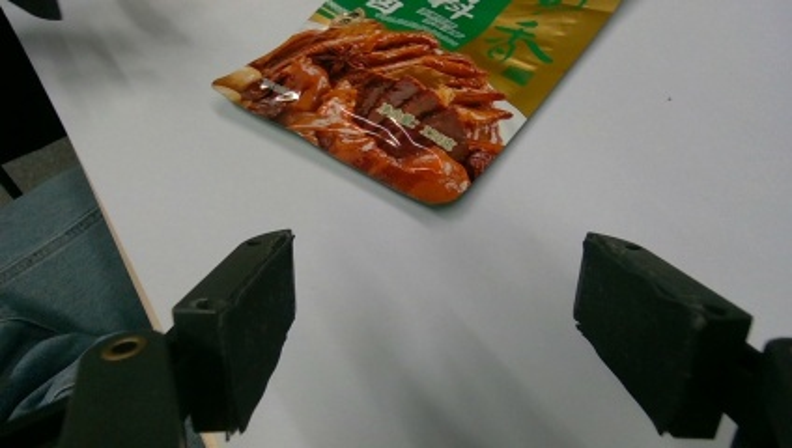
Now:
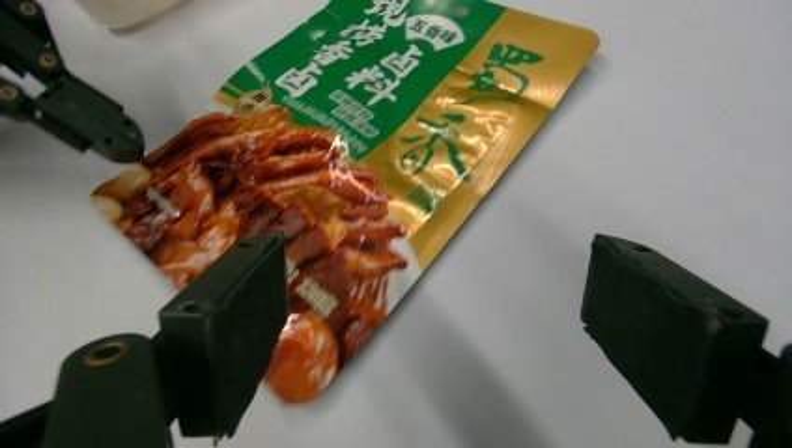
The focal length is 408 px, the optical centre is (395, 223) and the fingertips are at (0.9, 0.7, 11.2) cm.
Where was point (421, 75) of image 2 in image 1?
[492, 0]
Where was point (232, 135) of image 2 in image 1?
[335, 39]
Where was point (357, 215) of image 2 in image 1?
[461, 85]
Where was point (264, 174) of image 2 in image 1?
[370, 62]
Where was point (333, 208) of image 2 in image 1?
[440, 79]
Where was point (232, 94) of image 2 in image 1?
[327, 15]
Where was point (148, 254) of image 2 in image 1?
[274, 120]
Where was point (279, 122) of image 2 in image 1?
[375, 30]
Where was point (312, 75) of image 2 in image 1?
[397, 0]
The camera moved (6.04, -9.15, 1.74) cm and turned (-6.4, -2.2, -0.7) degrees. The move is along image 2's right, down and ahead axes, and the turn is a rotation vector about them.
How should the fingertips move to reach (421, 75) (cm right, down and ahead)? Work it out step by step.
Match in image 1: (492, 0)
Lens distortion: small
Without the rotation = (492, 0) rotated by (6.4, 2.2, 0.7) degrees = (520, -65)
Shift in y = -65 − 75 = -140 px
Pixels from centre = -65 − 223 = -288 px
Depth = (focal length × move down − pixels from centre × move ahead) ÷ shift = (408 × (-9.15) − (-288) × 1.74) ÷ (-140) = (-3733.2 − (-501.12)) ÷ (-140) = -3232.08 ÷ (-140) = 23.1 cm
Right of the camera = (x − centre x) × depth ÷ focal length = (421 − 395) × 23.1 ÷ 408 = 1.5 cm
Down from the camera = (y − centre y) × depth ÷ focal length = (75 − 223) × 23.1 ÷ 408 = -8.4 cm
From the fingertips = (right, down, depth) − fingertips = (1.5, -8.4, 23.1) − (0.9, 0.7, 11.2) = (0.6, -9.1, 11.9) cm
Is that point where the fingertips would close? no
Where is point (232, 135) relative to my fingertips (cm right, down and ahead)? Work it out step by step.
Match in image 1: (335, 39)
Lens distortion: small
Without the rotation = (335, 39) rotated by (6.4, 2.2, 0.7) degrees = (350, -19)
Shift in y = -19 − 135 = -154 px
Pixels from centre = -19 − 223 = -242 px
Depth = (focal length × move down − pixels from centre × move ahead) ÷ shift = (408 × (-9.15) − (-242) × 1.74) ÷ (-154) = (-3733.2 − (-421.08)) ÷ (-154) = -3312.12 ÷ (-154) = 21.5 cm
Right of the camera = (x − centre x) × depth ÷ focal length = (232 − 395) × 21.5 ÷ 408 = -8.6 cm
Down from the camera = (y − centre y) × depth ÷ focal length = (135 − 223) × 21.5 ÷ 408 = -4.6 cm
From the fingertips = (right, down, depth) − fingertips = (-8.6, -4.6, 21.5) − (0.9, 0.7, 11.2) = (-9.5, -5.3, 10.3) cm
Is that point where the fingertips would close? no
